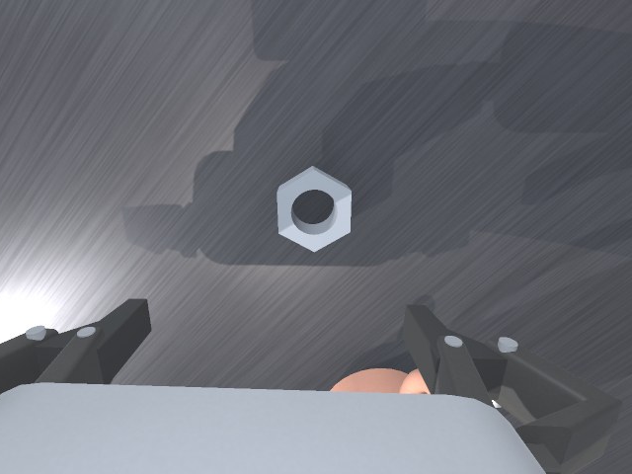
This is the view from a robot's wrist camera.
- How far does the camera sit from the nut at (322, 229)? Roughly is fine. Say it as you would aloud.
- Fifteen centimetres
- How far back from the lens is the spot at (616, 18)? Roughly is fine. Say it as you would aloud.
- Fourteen centimetres
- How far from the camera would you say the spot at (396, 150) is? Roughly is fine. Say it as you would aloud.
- Fifteen centimetres
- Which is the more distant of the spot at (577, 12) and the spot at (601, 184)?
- The spot at (601, 184)
